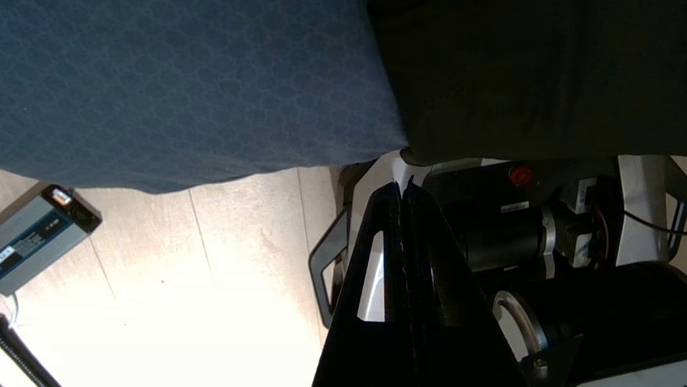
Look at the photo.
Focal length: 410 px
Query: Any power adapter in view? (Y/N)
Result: Y
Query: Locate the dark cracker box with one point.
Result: Can't see any dark cracker box
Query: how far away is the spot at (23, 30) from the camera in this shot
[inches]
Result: Roughly 5.2 in
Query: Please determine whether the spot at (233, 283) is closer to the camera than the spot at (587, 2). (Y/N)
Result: N
